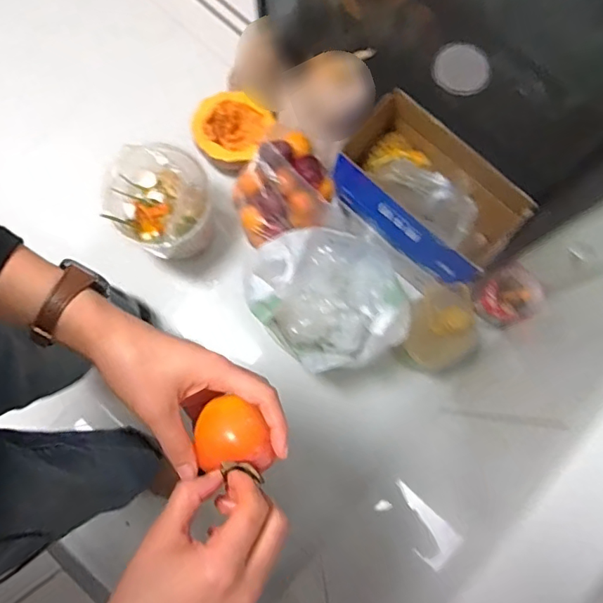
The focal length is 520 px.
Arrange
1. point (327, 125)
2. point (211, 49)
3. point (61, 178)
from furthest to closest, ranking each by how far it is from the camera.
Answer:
point (61, 178)
point (211, 49)
point (327, 125)

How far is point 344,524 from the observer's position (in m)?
1.236

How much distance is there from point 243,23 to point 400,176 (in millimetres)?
1240

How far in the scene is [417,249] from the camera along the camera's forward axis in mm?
1159

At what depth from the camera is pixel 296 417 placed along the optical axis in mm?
1464

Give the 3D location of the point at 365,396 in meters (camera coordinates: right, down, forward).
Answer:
(0.176, 0.258, 1.423)

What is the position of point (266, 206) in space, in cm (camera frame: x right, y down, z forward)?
(-8.5, -23.0, 126.7)

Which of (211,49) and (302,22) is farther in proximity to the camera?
(211,49)

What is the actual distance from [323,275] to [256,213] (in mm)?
265

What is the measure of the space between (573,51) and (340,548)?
134.0 centimetres

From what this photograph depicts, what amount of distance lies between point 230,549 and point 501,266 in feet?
3.421

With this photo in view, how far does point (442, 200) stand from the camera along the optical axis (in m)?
1.095

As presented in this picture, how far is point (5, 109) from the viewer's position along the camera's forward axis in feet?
6.872

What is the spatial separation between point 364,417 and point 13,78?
188.7 cm

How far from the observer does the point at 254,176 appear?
4.166 ft

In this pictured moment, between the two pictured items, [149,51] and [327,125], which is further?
[149,51]

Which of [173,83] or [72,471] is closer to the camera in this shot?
[72,471]

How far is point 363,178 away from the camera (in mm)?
1191

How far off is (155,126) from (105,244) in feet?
1.797

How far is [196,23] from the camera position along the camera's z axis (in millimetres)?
1949

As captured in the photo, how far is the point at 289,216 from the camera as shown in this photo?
1.270m

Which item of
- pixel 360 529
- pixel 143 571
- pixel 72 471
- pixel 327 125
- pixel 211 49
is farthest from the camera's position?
pixel 211 49

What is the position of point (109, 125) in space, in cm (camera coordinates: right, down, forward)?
(-79.4, -73.0, 215.9)
